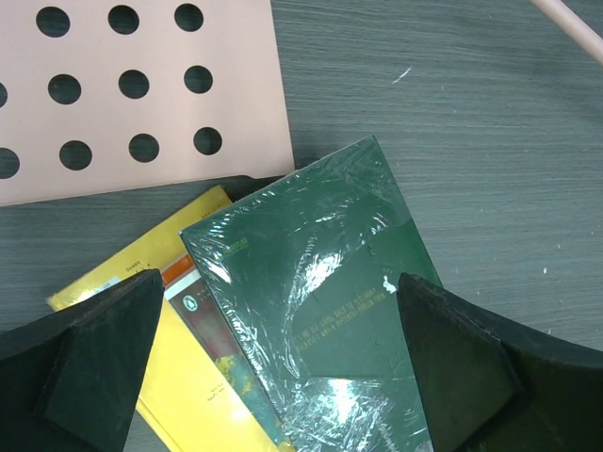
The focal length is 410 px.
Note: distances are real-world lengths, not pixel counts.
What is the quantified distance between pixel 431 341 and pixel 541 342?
0.035m

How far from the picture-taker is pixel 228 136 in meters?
0.284

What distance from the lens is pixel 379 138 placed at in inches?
14.29

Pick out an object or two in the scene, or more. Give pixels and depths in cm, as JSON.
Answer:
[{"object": "yellow book", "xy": [169, 386], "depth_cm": 30.2}, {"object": "green shrink-wrapped book", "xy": [328, 282], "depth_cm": 27.2}]

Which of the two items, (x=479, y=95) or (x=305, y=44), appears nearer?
(x=305, y=44)

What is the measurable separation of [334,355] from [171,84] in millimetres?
214

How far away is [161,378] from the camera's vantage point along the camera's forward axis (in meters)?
0.300

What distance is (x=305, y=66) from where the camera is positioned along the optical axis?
343 mm

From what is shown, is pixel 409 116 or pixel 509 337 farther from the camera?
pixel 409 116

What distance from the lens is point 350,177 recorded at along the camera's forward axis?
0.281 metres

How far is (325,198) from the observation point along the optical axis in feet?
0.899

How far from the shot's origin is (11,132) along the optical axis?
247 mm

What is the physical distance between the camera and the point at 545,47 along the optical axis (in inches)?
16.24

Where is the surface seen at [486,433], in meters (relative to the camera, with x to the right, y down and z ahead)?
(0.038, 0.043, 0.084)

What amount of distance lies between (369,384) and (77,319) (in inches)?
9.05

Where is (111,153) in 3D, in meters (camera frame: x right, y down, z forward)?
(-0.125, -0.048, 0.263)

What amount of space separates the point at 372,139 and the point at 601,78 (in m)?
0.314

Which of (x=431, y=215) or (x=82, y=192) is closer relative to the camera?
(x=82, y=192)
